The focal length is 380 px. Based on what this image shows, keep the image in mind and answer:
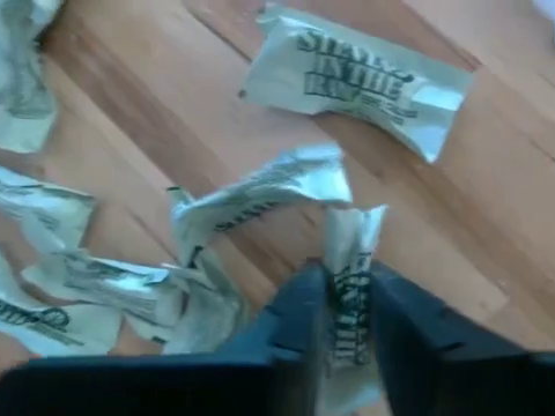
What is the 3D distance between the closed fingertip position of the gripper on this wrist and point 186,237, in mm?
48

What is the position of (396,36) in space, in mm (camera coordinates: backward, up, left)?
(-100, 47, -33)

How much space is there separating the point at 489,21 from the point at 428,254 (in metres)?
0.064

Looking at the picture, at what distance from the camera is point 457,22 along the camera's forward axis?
0.096 meters

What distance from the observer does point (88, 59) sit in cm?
12.6

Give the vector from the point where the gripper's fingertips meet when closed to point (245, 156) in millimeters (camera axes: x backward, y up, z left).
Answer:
(-4, 34, 30)

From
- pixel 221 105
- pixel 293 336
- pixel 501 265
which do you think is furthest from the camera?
pixel 221 105

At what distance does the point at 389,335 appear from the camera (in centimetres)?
8.0

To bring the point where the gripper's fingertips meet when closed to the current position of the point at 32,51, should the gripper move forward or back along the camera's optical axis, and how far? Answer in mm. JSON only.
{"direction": "forward", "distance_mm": 23}

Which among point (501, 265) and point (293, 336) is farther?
point (501, 265)

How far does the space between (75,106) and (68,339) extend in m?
0.074

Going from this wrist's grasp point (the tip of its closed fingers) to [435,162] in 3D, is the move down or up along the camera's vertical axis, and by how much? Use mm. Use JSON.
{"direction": "up", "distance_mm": 31}

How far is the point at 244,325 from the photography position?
10.6cm

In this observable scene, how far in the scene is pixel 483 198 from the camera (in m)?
0.095

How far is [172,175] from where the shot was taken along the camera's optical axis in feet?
0.388

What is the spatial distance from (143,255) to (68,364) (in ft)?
0.283

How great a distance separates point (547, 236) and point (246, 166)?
0.084m

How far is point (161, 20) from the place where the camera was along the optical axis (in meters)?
0.119

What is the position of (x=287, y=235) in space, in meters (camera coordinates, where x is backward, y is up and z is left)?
(-0.106, -0.008, -0.003)

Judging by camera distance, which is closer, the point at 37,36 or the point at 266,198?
the point at 266,198

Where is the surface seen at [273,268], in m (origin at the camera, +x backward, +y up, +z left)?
(-0.106, -0.017, 0.001)

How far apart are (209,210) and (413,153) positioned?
0.058 meters

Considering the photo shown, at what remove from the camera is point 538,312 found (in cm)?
9.1

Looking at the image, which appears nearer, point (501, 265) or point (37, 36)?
point (501, 265)

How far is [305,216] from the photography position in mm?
104

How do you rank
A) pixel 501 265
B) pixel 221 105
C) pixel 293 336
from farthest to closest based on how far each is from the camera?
pixel 221 105
pixel 501 265
pixel 293 336

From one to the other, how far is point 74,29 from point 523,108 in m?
0.137
